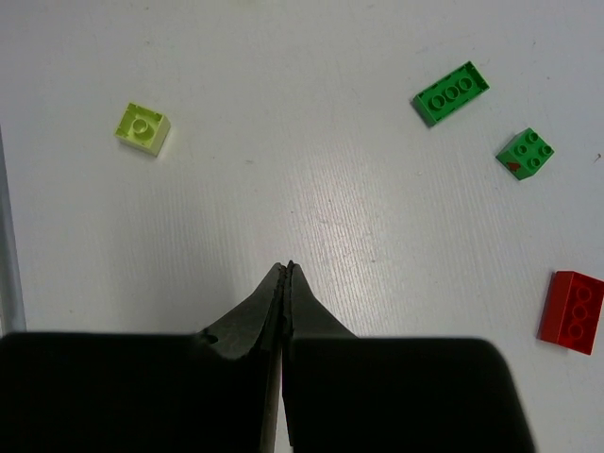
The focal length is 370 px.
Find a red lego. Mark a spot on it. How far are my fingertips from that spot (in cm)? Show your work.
Where the fingertips would meet: pixel (286, 273), depth ≈ 14.9 cm
Red lego: pixel (573, 306), depth ≈ 30.9 cm
Ahead = object depth − fingertip depth = 30.9 − 14.9 = 16.0 cm
Right of the fingertips ≈ 23.5 cm
Down from the fingertips ≈ 4.6 cm
Straight-line distance = √(ahead² + right² + down²) = √(16.0² + 23.5² + 4.6²) = 28.8 cm
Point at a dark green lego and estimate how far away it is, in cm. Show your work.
Location: (464, 84)
Edges: (420, 113), (480, 73)
Span in the image = √((480 − 420)² + (113 − 73)²) = 72 px
True span ≈ 6.7 cm
Depth = focal length × true span / span in the image = 370 × 6.7 / 72 = 34.4 cm
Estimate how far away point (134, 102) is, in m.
0.323
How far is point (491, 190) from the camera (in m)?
0.336
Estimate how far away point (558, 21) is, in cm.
36.0
